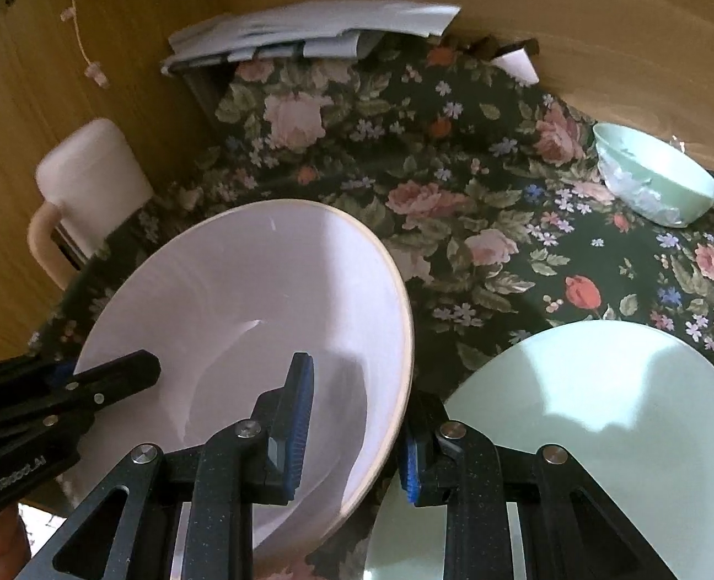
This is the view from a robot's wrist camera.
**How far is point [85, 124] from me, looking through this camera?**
Approximately 201 mm

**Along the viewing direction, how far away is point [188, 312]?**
Approximately 168 mm

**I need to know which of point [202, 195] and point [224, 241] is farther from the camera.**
Point [202, 195]

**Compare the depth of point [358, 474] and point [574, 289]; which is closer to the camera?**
Point [358, 474]

